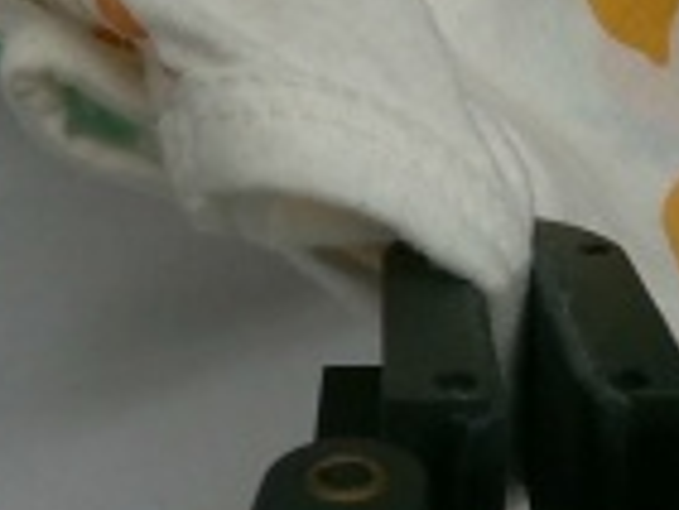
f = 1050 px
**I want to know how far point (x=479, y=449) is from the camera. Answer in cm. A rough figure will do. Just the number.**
8

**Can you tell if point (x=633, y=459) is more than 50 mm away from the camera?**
Yes.

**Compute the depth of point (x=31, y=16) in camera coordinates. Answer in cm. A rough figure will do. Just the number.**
11

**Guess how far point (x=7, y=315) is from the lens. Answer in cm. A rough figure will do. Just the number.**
18

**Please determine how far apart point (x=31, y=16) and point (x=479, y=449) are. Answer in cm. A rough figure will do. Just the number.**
6

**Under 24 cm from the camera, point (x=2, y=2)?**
Yes.

